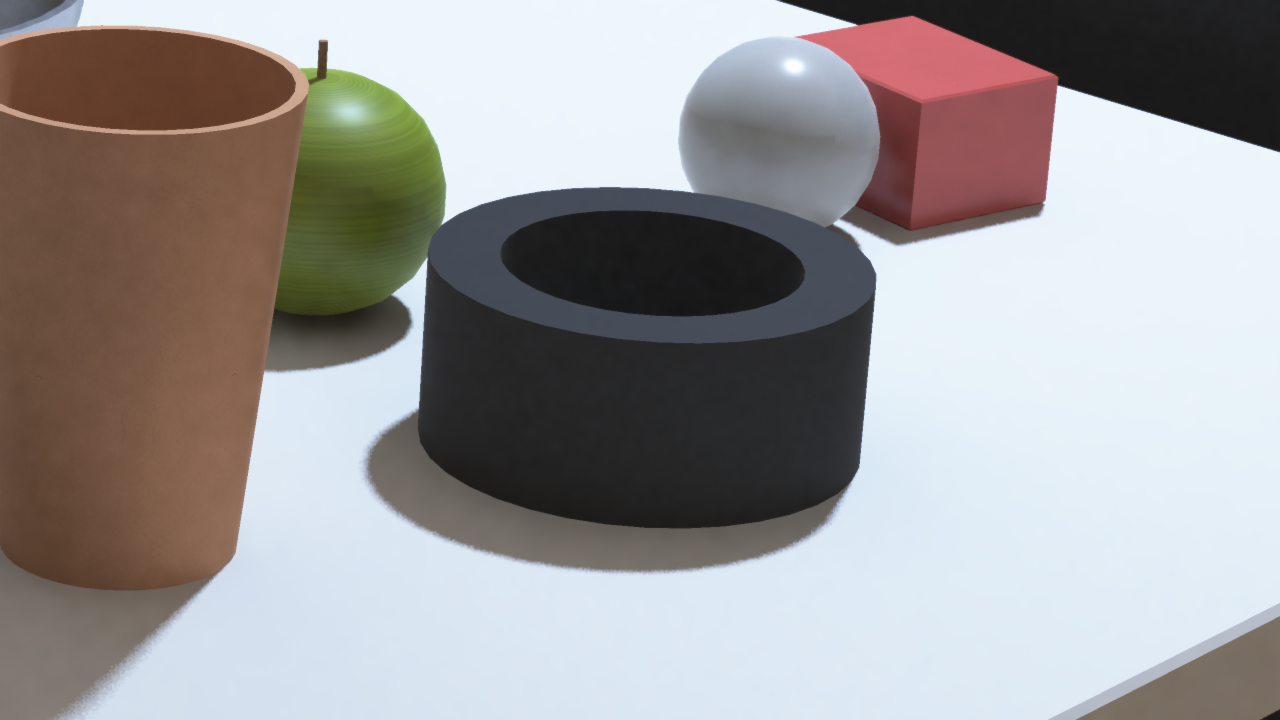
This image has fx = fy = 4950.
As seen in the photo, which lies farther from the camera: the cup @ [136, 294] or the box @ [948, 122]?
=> The box.
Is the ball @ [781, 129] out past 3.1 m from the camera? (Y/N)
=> N.
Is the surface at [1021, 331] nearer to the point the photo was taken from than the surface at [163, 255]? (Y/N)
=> N.
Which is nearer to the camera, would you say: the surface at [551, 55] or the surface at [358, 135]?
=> The surface at [358, 135].
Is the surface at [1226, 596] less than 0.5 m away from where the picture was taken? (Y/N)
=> N.
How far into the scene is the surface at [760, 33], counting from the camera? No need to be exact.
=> Approximately 1.6 m.
